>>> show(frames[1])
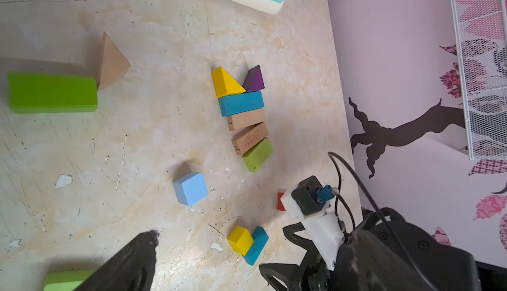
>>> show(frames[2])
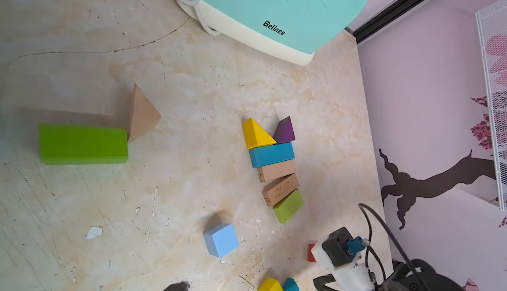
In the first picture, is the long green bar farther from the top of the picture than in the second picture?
no

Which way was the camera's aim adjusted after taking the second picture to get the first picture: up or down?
down

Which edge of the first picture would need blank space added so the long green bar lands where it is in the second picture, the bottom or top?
top

